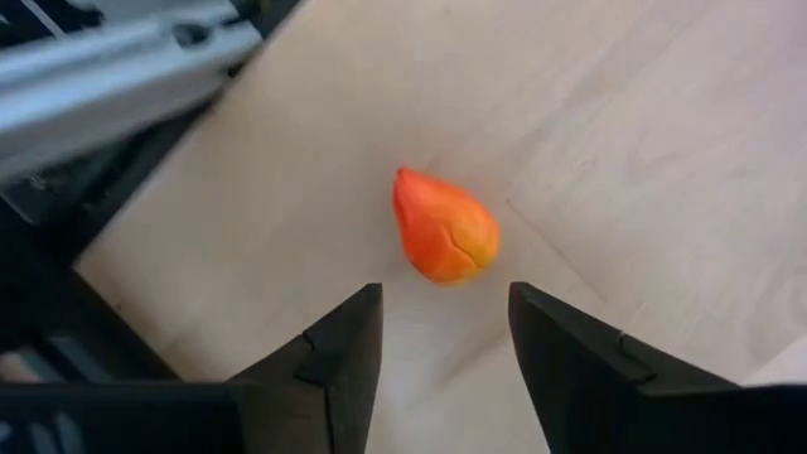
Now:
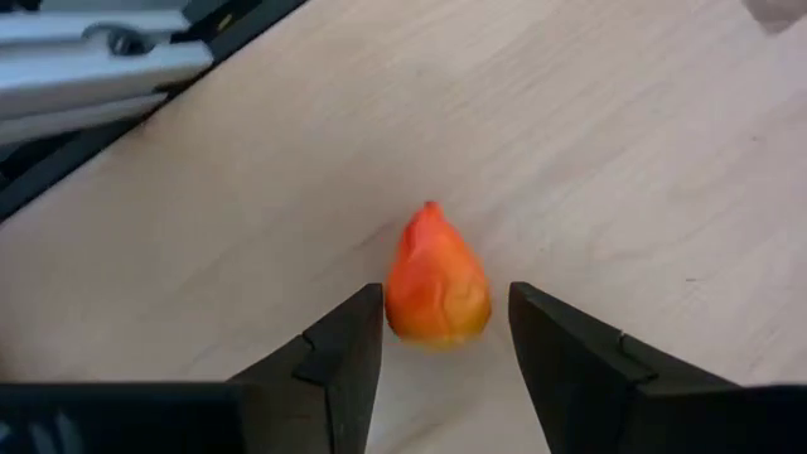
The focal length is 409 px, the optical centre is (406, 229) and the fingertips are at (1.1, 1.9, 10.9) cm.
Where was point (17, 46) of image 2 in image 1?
[105, 55]
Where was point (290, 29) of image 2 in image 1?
out of view
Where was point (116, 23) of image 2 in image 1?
[180, 19]
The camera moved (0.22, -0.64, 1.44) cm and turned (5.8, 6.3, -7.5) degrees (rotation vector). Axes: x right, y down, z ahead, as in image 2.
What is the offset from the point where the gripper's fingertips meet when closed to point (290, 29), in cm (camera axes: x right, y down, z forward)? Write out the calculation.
Same point in image 1: out of view, so can't triangulate
Depth ≈ 11.7 cm
Right of the camera = (x − centre x) × depth / focal length = (290 − 406) × 11.7 / 409 = -3.3 cm
Down from the camera = (y − centre y) × depth / focal length = (29 − 229) × 11.7 / 409 = -5.7 cm
From the fingertips = (right, down, depth) − fingertips = (-3.3, -5.7, 11.7) − (1.1, 1.9, 10.9) = (-4.4, -7.6, 0.8) cm
Between the fingers? no
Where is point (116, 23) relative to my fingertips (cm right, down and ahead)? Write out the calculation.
Same point in image 1: (180, 19)
Lens distortion: small
Corrected for the turn = (180, 19) rotated by (-5.8, -6.3, 7.5) degrees = (159, 27)
Disparity in x = 159 − 116 = 43 px
Pixels from centre = 159 − 406 = -247 px
Depth = (focal length × move right − pixels from centre × move ahead) / disparity = (409 × 0.22 − (-247) × 1.44) / 43 = (89.98 − (-355.68)) / 43 = 445.66 / 43 = 10.4 cm
Right of the camera = (x − centre x) × depth / focal length = (116 − 406) × 10.4 / 409 = -7.4 cm
Down from the camera = (y − centre y) × depth / focal length = (23 − 229) × 10.4 / 409 = -5.2 cm
From the fingertips = (right, down, depth) − fingertips = (-7.4, -5.2, 10.4) − (1.1, 1.9, 10.9) = (-8.5, -7.1, -0.5) cm
Between the fingers? no
